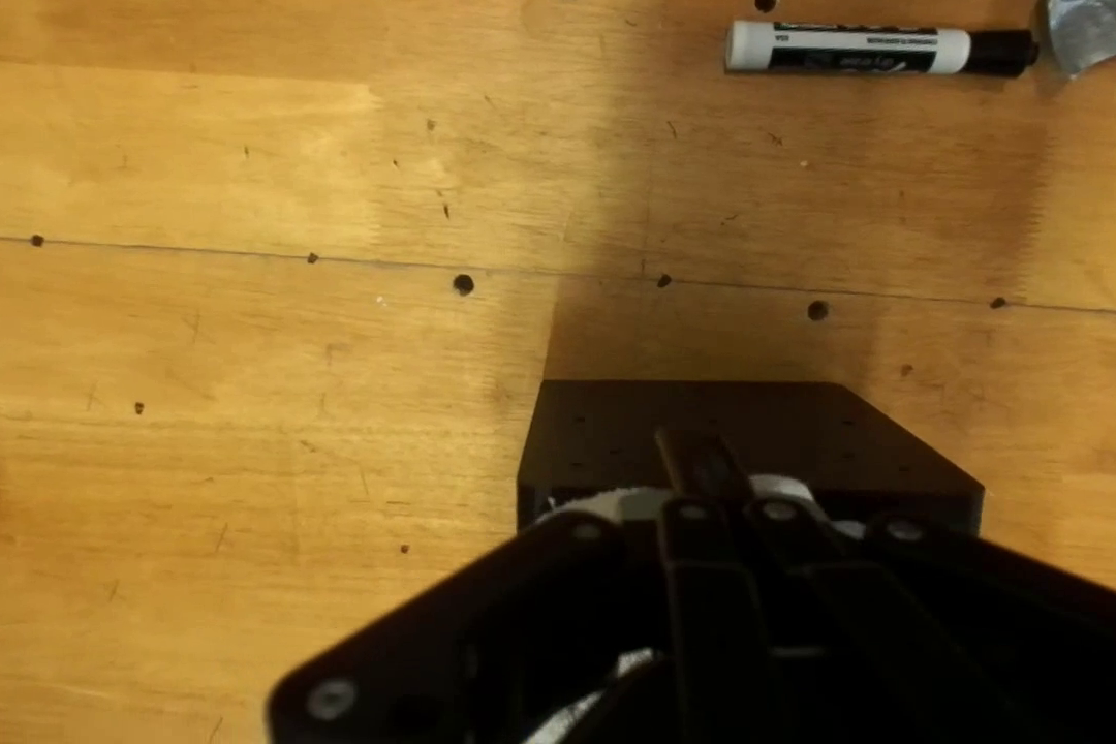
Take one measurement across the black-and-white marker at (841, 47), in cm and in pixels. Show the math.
Real size: about 12.1 cm
Opposite edges: (728, 45), (1038, 52)
Apparent size = sqrt((1038 - 728)^2 + (52 - 45)^2) = 310 px
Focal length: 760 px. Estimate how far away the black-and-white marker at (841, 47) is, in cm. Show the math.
Distance from the camera = focal length * real size / apparent size = 760 * 12.1 / 310 = 29.7 cm
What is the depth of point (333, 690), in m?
0.086
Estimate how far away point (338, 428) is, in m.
0.362
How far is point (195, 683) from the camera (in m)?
0.398
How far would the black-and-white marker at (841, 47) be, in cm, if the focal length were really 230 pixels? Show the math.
Distance from the camera = focal length * real size / apparent size = 230 * 12.1 / 310 = 9.0 cm
